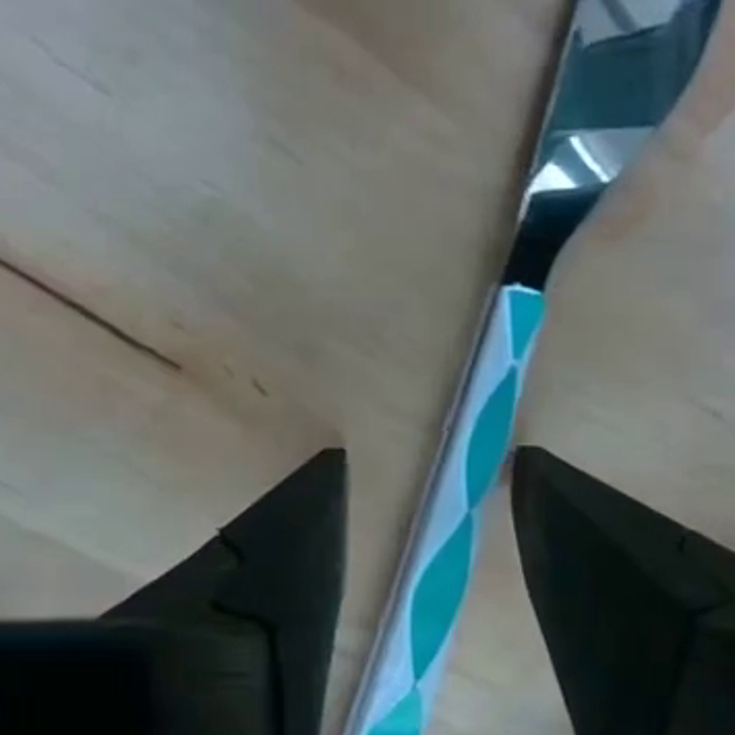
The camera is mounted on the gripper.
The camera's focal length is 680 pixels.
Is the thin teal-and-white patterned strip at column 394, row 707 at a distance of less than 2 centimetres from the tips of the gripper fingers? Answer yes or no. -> no
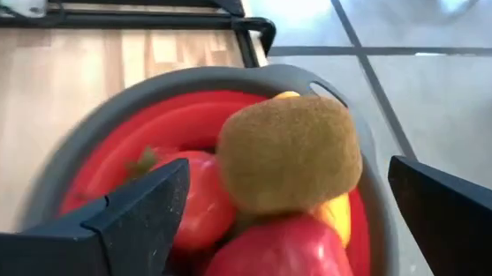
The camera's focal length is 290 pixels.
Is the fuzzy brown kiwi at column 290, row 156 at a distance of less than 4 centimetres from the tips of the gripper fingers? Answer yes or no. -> yes
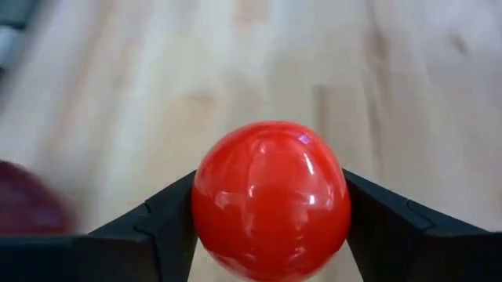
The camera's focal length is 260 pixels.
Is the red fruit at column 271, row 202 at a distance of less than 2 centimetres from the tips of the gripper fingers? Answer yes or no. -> no
